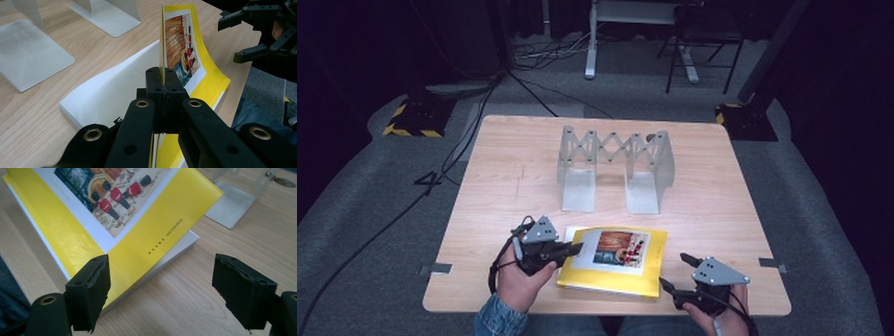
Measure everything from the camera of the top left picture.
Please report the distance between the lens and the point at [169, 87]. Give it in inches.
About 3.7 inches from the camera.
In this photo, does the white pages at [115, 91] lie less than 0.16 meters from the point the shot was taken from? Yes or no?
No.
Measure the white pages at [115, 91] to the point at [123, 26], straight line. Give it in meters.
About 0.160 meters.
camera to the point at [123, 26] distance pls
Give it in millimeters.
Close to 313 millimeters.
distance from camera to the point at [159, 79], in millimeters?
Its depth is about 109 millimeters.
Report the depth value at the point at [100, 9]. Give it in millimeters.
Close to 334 millimeters.
